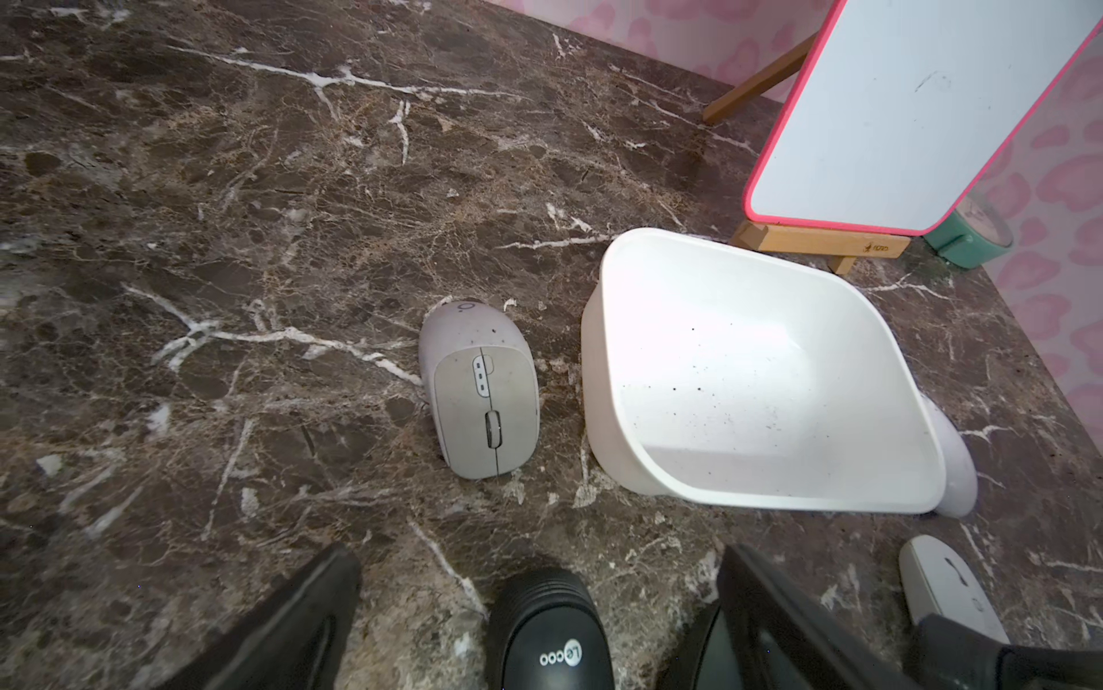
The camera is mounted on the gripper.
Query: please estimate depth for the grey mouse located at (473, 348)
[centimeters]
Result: About 21.6 cm
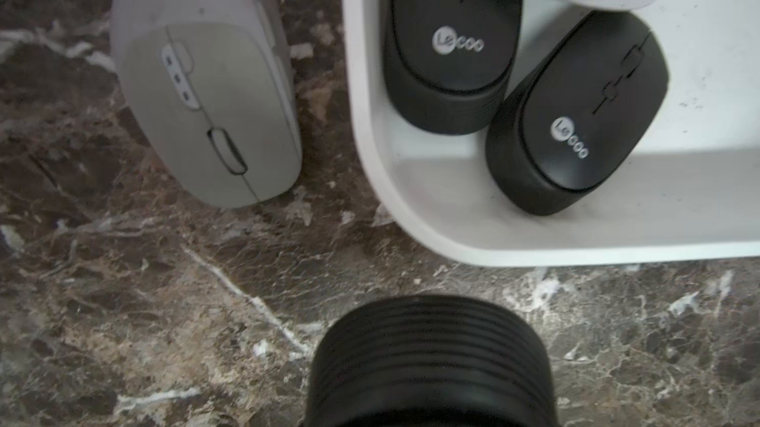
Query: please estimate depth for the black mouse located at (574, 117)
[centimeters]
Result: About 15.0 cm
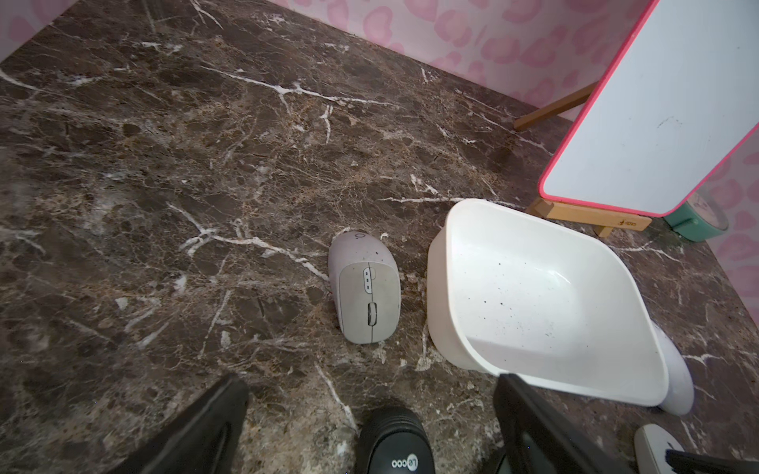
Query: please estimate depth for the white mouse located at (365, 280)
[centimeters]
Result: About 23.6 cm
